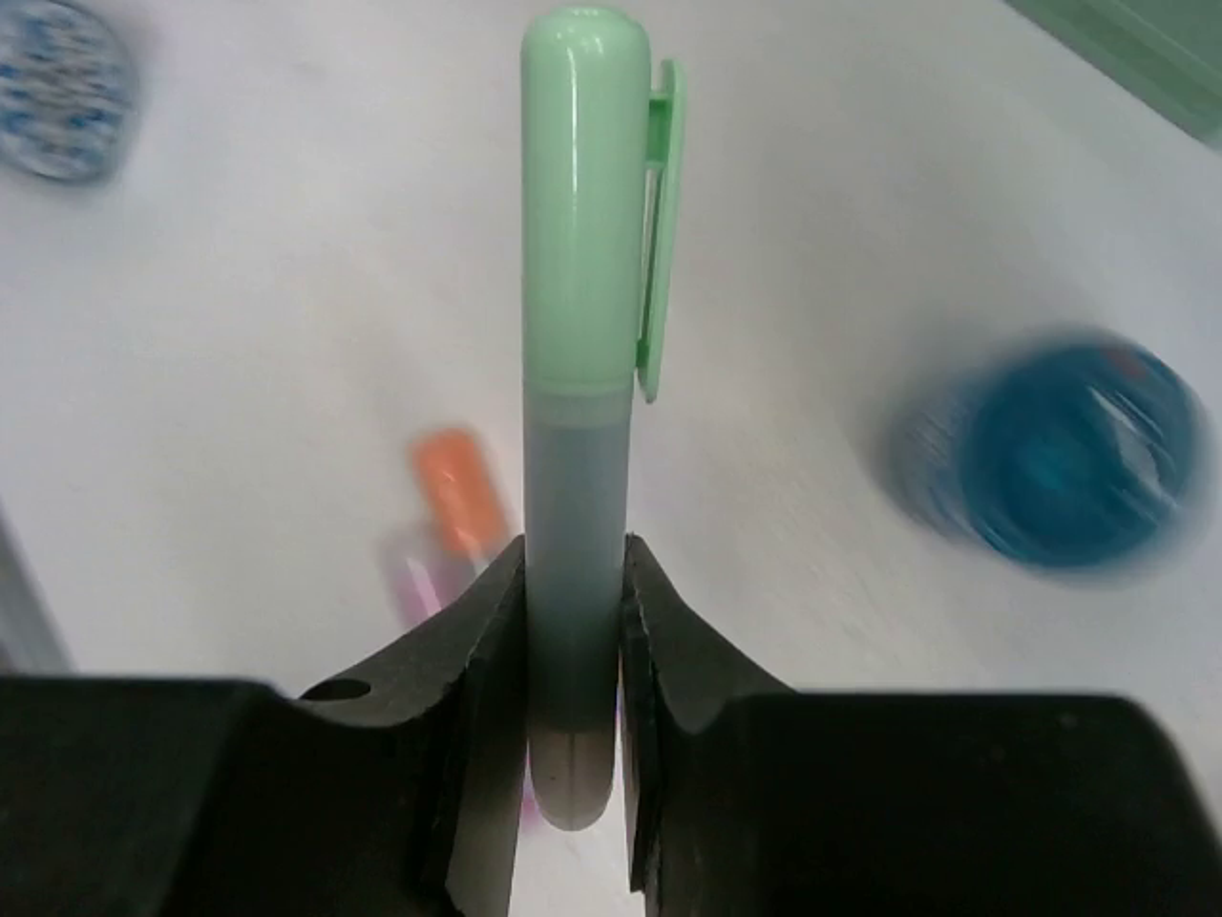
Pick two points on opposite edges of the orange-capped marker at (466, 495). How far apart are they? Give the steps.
Physical size ≈ 2.3 cm
Opposite edges: (432, 508), (491, 486)
Size in pixels = √((491 - 432)² + (508 - 486)²) = 63 px
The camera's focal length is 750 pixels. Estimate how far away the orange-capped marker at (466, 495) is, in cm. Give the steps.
Distance from the camera = focal length × physical size / size in pixels = 750 × 2.3 / 63 = 27.4 cm
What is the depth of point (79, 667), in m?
0.30
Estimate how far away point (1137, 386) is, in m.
0.19
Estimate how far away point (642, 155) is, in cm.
9.0
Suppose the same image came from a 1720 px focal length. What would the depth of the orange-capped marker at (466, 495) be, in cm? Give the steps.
Distance from the camera = focal length × physical size / size in pixels = 1720 × 2.3 / 63 = 62.8 cm
